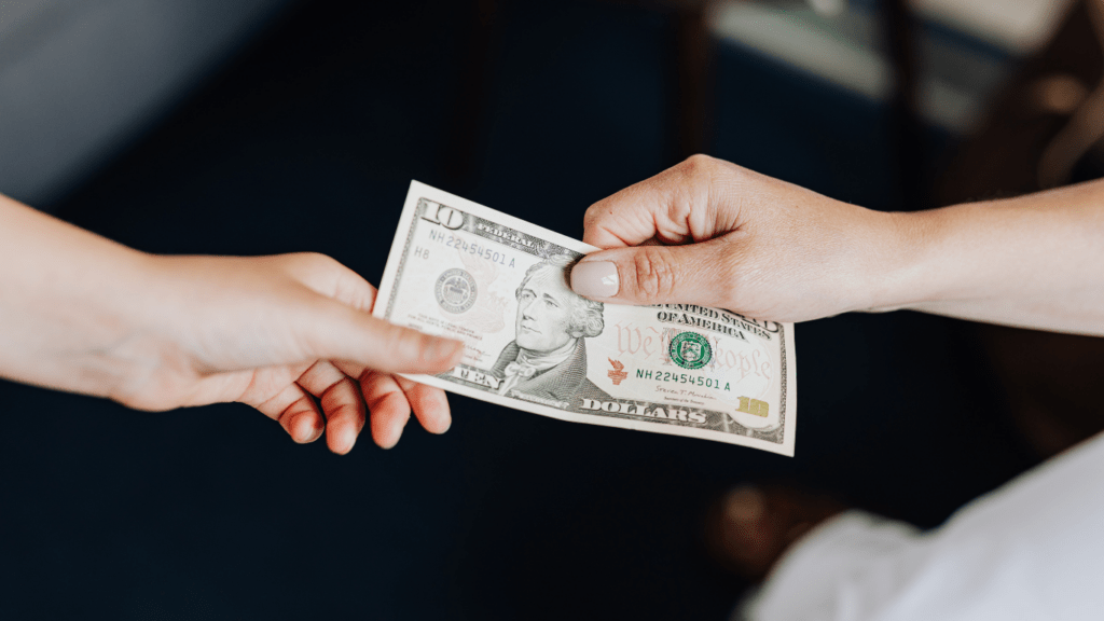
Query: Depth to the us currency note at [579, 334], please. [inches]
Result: 10.4 inches.
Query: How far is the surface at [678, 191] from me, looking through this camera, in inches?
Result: 9.5 inches.
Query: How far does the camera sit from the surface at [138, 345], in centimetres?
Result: 21.2 centimetres.
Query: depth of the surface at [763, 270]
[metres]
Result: 0.239 metres.
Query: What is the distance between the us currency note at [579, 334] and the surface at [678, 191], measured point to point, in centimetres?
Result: 6.0 centimetres.
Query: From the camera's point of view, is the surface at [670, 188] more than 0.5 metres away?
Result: No.
